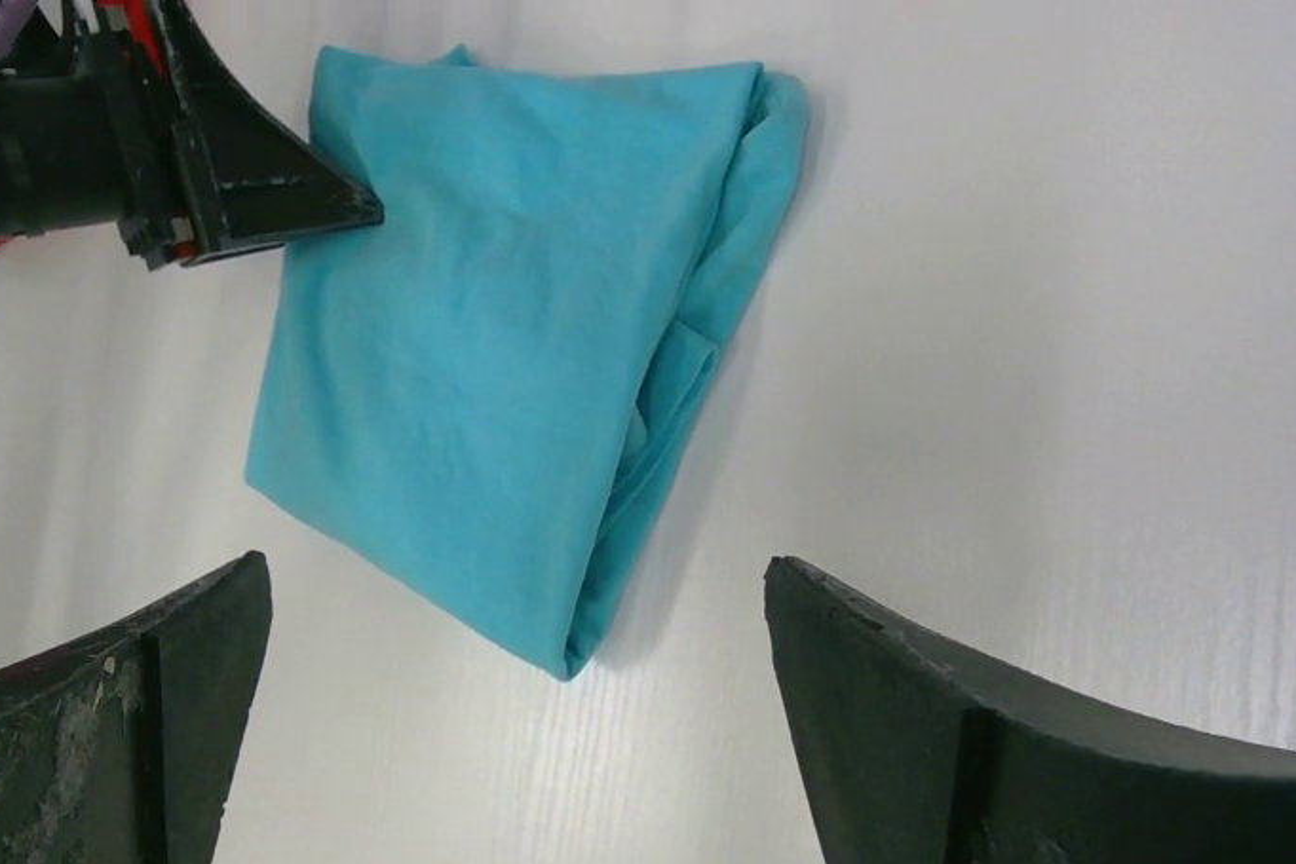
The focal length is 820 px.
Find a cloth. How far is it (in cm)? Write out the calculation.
Pixel: (506, 327)
Opposite edges: (469, 626), (565, 78)
Span in pixels = sqrt((565 - 469)^2 + (626 - 78)^2) = 556 px
Real span ≈ 22.2 cm
Distance = focal length * real span / span in pixels = 820 * 22.2 / 556 = 32.7 cm
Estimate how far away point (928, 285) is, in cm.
25.8
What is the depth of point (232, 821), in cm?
42.0
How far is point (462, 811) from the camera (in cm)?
33.7
